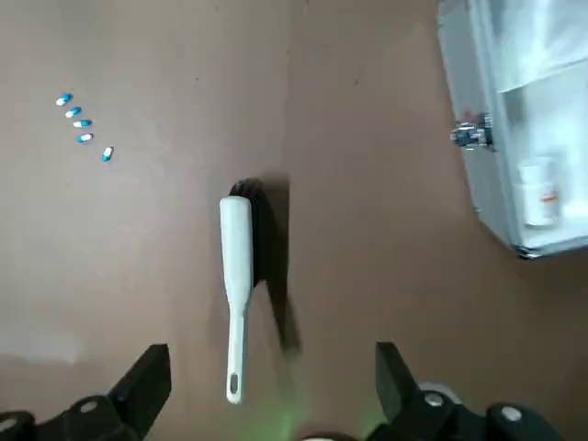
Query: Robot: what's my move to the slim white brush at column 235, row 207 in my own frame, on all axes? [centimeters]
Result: It's 6.3 cm left, 4.1 cm up and 27.1 cm forward.
